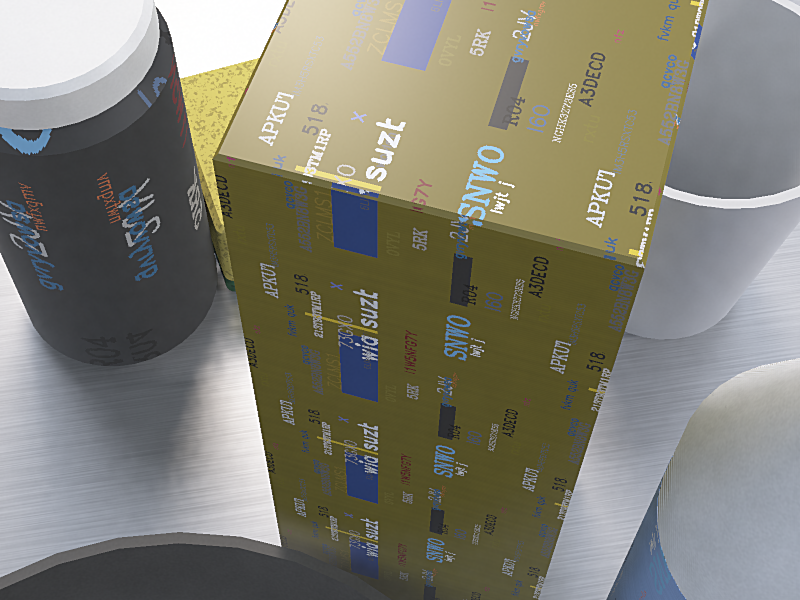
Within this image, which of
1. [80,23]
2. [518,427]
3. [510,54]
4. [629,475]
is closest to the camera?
[510,54]

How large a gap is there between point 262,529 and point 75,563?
0.249 ft

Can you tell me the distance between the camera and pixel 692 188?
450mm

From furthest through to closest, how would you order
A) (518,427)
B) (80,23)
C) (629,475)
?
(629,475)
(80,23)
(518,427)

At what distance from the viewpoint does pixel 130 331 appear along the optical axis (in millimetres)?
402

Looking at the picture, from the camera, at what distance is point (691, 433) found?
0.27 metres

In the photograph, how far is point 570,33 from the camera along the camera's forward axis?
0.21 meters

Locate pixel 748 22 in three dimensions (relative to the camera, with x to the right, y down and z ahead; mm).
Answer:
(104, -83, 394)

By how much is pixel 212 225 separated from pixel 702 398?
16.6cm

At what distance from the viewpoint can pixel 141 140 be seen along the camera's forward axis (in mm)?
337

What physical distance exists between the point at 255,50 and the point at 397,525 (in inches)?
9.55

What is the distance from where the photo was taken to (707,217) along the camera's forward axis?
35.3 cm

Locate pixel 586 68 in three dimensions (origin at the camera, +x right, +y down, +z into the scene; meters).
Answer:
(0.030, -0.037, 0.211)

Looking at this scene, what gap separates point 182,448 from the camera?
410 millimetres

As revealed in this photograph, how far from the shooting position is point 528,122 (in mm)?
206

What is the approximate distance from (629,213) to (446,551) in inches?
5.47

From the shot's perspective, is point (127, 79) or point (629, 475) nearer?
point (127, 79)

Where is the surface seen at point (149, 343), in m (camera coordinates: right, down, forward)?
(-0.078, 0.014, 0.411)

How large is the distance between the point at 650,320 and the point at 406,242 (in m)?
0.23

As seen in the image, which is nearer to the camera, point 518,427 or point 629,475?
point 518,427

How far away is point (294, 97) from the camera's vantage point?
8.17 inches

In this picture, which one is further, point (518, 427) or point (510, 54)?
point (518, 427)

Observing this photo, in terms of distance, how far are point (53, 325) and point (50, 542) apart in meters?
0.07
